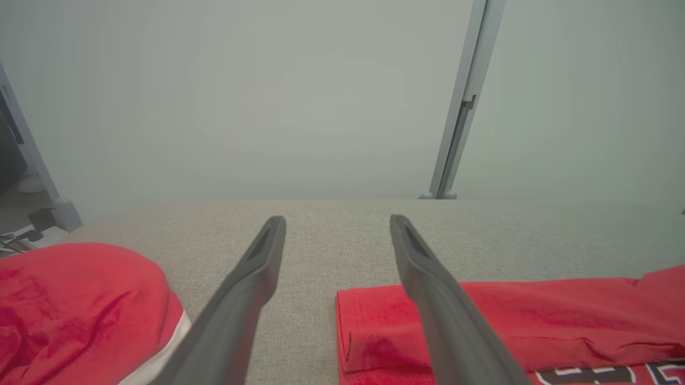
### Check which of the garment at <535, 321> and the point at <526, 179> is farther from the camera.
point at <526, 179>

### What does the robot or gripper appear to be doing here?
It seems to be handling or folding clothes.

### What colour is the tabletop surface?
Light grey-beige

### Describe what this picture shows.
Two dark gripper fingers reach over a pale, textured surface with a bunched red cloth on the left and a flatter red garment with white and black lettering on the right, in front of a pale wall and metal posts.

